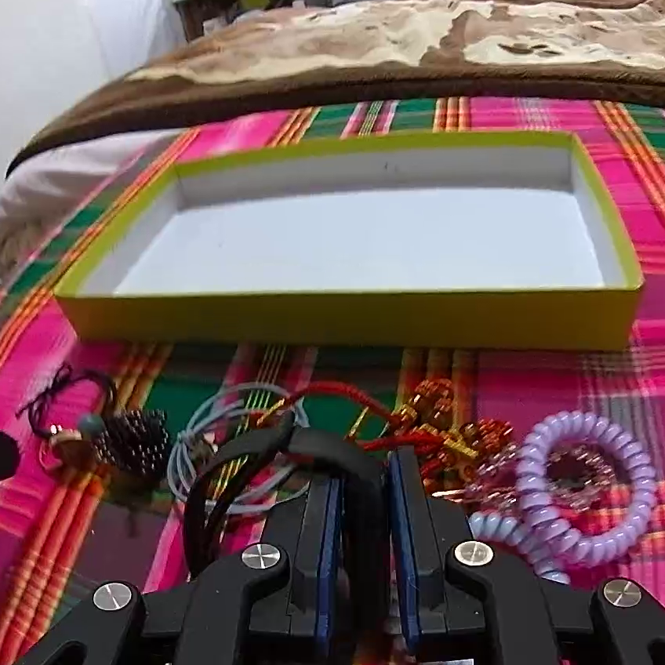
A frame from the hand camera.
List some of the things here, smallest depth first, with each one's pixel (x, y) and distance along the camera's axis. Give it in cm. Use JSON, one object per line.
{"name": "purple coil hair tie", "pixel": [565, 546], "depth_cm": 12.1}
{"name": "yellow-green box", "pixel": [474, 239], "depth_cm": 24.3}

